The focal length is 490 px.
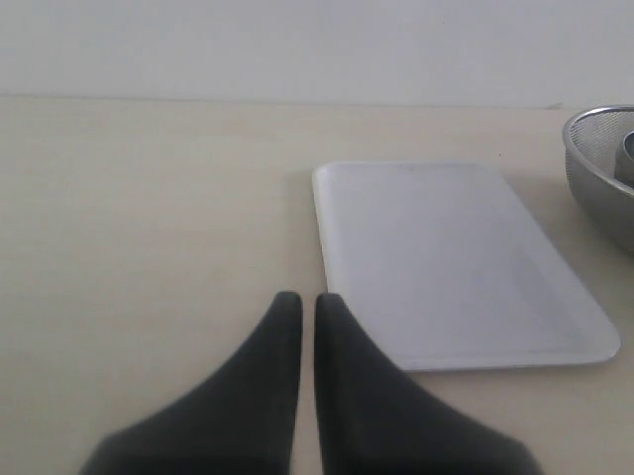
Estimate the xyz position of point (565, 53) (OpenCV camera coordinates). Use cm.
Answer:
(32.1, -20.8, 63.3)

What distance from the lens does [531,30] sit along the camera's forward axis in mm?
613

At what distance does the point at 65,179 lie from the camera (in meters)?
0.478

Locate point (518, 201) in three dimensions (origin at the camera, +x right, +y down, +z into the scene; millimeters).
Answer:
(198, -14, 479)

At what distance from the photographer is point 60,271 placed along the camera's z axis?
37.3cm

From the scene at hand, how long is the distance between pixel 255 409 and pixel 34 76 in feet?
2.245

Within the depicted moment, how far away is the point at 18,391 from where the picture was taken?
0.946 feet

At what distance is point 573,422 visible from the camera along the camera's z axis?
0.945ft

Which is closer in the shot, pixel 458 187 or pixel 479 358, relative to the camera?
pixel 479 358

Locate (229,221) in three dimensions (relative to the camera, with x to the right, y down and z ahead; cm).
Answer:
(-7.7, 0.5, 43.5)

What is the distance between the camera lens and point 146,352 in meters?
0.315

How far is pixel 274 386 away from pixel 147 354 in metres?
0.269

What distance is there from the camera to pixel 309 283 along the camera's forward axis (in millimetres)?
374

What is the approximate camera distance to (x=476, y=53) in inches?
24.77

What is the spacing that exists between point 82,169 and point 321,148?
251mm

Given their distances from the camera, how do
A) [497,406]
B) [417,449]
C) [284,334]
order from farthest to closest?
1. [497,406]
2. [284,334]
3. [417,449]

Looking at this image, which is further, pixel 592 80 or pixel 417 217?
pixel 592 80

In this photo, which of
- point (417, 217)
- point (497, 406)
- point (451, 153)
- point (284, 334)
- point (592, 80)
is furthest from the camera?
point (592, 80)

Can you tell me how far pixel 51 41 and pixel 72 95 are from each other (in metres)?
0.071

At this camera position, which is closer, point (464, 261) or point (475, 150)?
point (464, 261)

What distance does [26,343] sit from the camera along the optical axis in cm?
31.6

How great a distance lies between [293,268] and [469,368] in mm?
147

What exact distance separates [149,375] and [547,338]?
0.265 m
